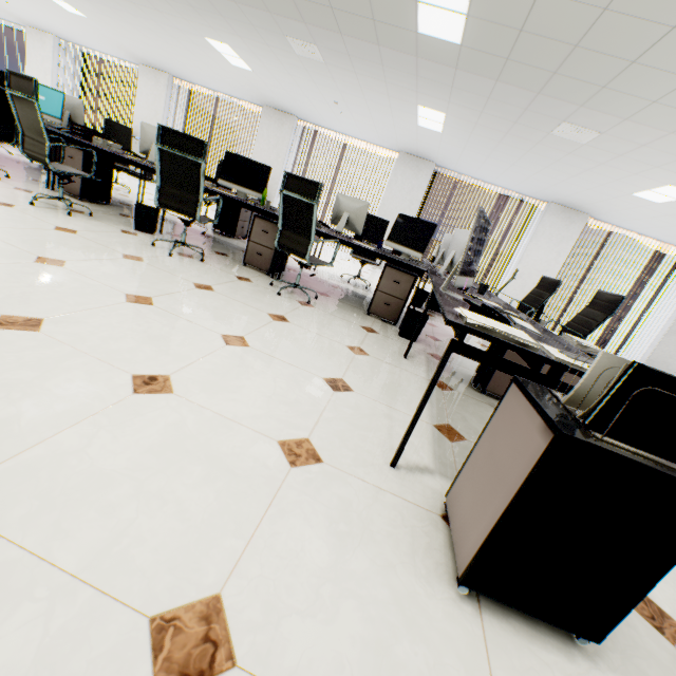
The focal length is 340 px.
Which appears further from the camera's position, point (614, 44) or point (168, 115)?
point (168, 115)

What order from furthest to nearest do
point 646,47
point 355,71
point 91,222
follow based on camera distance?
point 355,71, point 91,222, point 646,47

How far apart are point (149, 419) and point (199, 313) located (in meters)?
1.27

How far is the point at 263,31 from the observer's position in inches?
194

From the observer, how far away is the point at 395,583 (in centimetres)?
106

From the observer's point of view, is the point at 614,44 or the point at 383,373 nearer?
the point at 383,373

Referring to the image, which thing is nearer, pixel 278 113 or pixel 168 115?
pixel 278 113

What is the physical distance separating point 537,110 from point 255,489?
18.0ft

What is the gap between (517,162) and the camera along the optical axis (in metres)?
6.49

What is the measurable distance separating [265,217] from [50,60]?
1215 centimetres

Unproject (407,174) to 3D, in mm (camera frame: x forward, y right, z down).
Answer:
(8984, 1839, -4338)

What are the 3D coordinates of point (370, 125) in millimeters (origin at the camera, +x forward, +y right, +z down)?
(7562, 721, -4762)

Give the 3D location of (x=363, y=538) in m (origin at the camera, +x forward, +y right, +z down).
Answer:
(1.18, 0.09, 0.70)

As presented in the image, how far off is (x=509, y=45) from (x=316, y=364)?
3.70 m

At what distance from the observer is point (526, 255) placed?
348 inches

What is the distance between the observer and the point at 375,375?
2520mm

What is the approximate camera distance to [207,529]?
1017mm

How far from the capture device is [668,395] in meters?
0.87

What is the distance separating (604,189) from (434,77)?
13.5 ft

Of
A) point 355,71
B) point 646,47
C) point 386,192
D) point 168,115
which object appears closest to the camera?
point 646,47

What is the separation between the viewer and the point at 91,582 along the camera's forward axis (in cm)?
80

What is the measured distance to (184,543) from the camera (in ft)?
3.14

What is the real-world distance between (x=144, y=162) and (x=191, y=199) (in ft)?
6.85
